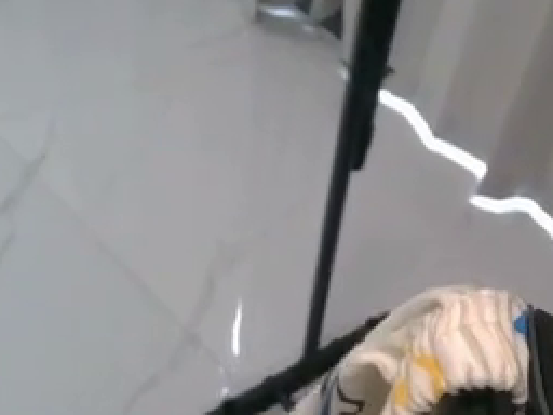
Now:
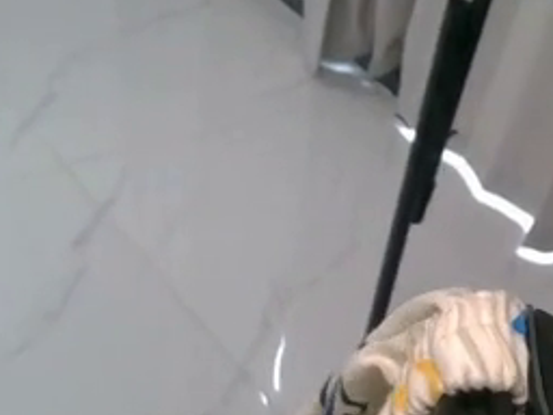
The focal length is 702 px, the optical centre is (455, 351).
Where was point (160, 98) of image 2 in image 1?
[88, 49]
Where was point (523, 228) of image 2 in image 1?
[476, 175]
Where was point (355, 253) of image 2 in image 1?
[303, 207]
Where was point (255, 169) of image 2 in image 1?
[194, 122]
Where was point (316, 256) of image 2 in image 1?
[262, 211]
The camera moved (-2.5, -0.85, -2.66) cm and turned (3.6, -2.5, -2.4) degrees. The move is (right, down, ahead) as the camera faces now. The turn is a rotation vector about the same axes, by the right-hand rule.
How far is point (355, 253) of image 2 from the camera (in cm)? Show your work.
Same point in image 1: (303, 207)
Lens distortion: small
Without the rotation = (303, 207) rotated by (-3.6, 2.5, 2.4) degrees = (341, 248)
Disparity in x = 341 - 355 = -14 px
Pixels from centre = 341 - 455 = -114 px
Depth = (focal length * move right - pixels from centre * move ahead) / disparity = (702 * (-2.5) - (-114) * (-2.66)) / (-14) = (-1755 - 303.24) / (-14) = -2058.24 / (-14) = 147.0 cm
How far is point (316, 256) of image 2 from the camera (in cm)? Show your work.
Same point in image 1: (262, 211)
Lens distortion: small
Without the rotation = (262, 211) rotated by (-3.6, 2.5, 2.4) degrees = (301, 250)
Disparity in x = 301 - 316 = -15 px
Pixels from centre = 301 - 455 = -154 px
Depth = (focal length * move right - pixels from centre * move ahead) / disparity = (702 * (-2.5) - (-154) * (-2.66)) / (-15) = (-1755 - 409.64) / (-15) = -2164.64 / (-15) = 144.3 cm
